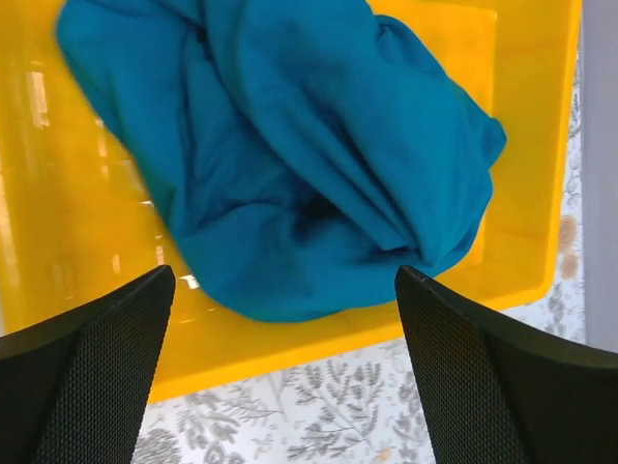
The yellow tray seen at (76,230), as compared with the teal cloth seen at (313,157), is found further to the left in the image.
The answer for where the teal cloth seen at (313,157) is vertically in the image relative to the yellow tray seen at (76,230) is up.
